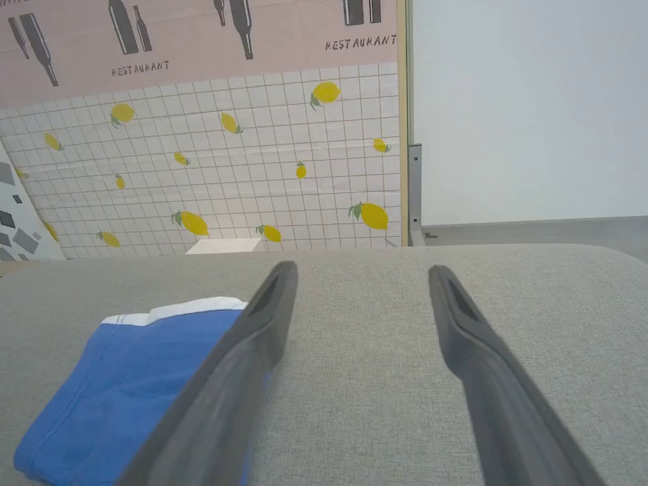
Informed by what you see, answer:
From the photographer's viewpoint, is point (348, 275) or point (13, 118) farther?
point (13, 118)

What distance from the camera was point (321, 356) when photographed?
32.2 centimetres

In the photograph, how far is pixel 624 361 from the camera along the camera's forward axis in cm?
27.2

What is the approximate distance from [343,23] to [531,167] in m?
0.713

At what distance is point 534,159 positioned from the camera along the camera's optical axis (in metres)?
0.996

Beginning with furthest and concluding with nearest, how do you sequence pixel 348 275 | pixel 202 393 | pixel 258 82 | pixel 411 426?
pixel 258 82 > pixel 348 275 > pixel 411 426 > pixel 202 393

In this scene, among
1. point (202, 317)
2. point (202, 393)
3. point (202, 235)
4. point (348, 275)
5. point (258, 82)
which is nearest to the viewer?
point (202, 393)

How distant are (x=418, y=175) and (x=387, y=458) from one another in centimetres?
90.3

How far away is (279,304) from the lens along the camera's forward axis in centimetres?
9.5

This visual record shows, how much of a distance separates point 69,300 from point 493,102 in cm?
108.6

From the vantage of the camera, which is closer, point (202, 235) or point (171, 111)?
point (171, 111)

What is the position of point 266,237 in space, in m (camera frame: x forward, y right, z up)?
(1.092, -0.177, 0.018)

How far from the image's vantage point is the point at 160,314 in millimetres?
321

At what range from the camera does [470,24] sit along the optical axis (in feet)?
2.827

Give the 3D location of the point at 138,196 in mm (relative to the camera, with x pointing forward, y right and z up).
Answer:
(1100, -581, 146)

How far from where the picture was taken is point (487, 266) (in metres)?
0.424

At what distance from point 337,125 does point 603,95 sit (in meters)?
0.775

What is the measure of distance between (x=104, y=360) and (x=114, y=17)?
0.930 m

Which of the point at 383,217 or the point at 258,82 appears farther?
the point at 383,217

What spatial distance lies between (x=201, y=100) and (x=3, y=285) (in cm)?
60.4

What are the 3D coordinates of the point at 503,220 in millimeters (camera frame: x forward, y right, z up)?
(1105, 624, 77)

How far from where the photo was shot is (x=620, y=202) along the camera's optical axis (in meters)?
1.008

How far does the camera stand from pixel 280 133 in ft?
3.039
